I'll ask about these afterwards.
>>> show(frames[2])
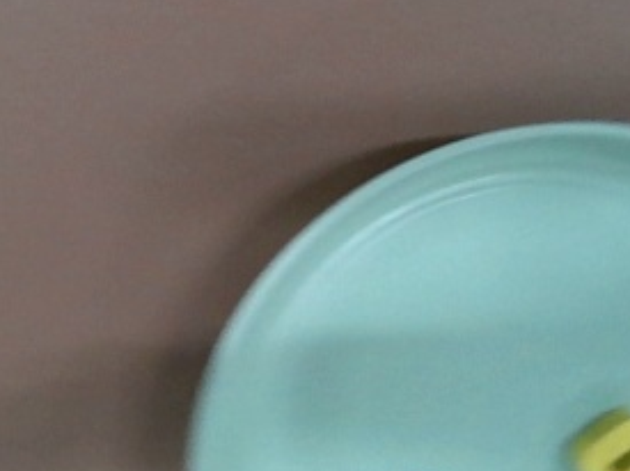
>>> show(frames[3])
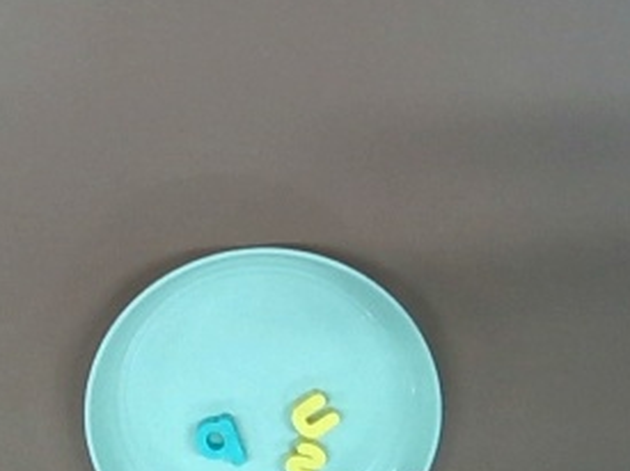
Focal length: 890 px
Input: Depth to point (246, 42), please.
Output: around 0.466 meters
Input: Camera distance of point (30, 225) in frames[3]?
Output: around 0.479 meters
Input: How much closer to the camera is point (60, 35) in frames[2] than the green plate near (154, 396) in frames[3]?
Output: 0.278 meters
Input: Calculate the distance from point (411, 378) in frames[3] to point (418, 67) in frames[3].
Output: around 0.174 meters
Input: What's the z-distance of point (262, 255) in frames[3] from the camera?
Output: around 0.476 meters
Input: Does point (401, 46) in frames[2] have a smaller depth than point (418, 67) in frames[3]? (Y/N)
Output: Y
